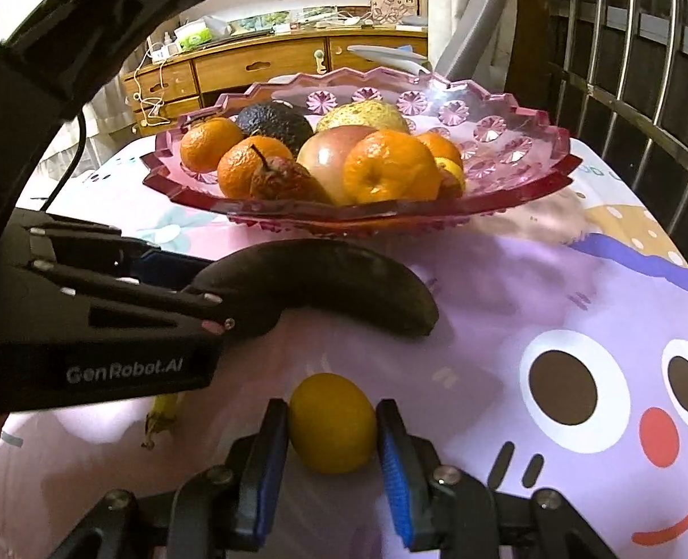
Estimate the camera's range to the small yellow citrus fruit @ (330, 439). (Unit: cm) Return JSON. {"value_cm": 9.6}
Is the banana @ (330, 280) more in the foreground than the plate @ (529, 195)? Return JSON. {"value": false}
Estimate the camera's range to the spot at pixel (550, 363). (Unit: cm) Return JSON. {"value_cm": 14.3}
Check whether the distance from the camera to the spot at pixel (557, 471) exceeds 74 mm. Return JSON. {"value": true}
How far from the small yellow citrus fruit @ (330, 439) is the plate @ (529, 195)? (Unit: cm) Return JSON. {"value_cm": 11.7}
